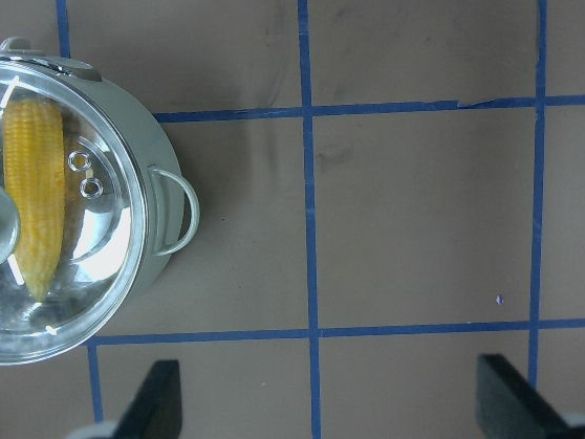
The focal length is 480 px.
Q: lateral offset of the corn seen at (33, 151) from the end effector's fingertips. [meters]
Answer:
left: 0.231 meters
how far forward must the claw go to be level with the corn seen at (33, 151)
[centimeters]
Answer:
26.1 centimeters
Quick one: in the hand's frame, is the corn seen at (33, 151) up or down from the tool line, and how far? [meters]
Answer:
up: 0.066 meters
